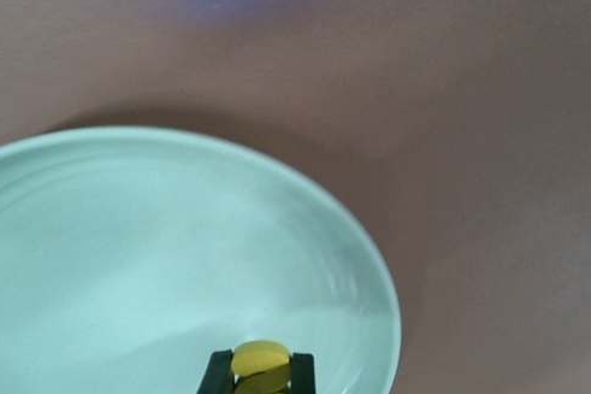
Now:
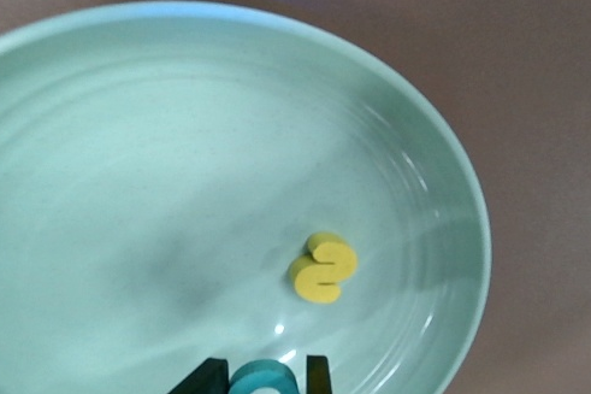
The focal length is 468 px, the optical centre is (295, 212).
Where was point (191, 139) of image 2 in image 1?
[157, 215]
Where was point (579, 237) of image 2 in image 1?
[494, 321]
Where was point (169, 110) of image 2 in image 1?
[139, 192]
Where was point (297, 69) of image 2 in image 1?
[246, 174]
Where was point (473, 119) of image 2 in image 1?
[400, 218]
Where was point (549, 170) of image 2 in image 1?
[467, 264]
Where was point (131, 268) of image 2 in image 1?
[96, 312]
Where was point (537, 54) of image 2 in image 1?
[458, 172]
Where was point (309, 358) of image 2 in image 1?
on the gripper
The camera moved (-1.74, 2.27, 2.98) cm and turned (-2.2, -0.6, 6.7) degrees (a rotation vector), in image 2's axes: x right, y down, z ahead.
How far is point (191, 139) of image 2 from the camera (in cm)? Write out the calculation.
Same point in image 1: (157, 215)
Lens distortion: small
With the camera's turn undone = (157, 215) rotated by (2.2, 0.6, -6.7) degrees = (163, 213)
Shift in y = 213 − 139 = 74 px
Pixels from centre = 213 − 212 = 1 px
Depth = (focal length × move down − pixels from centre × move ahead) ÷ shift = (468 × 2.27 − 1 × 2.98) ÷ 74 = (1062.36 − 2.98) ÷ 74 = 1059.38 ÷ 74 = 14.3 cm
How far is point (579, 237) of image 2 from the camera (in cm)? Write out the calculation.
Same point in image 1: (494, 321)
Lens distortion: small
With the camera's turn undone = (494, 321) rotated by (2.2, 0.6, -6.7) degrees = (509, 279)
Shift in x = 509 − 579 = -70 px
Pixels from centre = 509 − 295 = 214 px
Depth = (focal length × move right − pixels from centre × move ahead) ÷ shift = (468 × (-1.74) − 214 × 2.98) ÷ (-70) = (-814.32 − 637.72) ÷ (-70) = -1452.04 ÷ (-70) = 20.7 cm
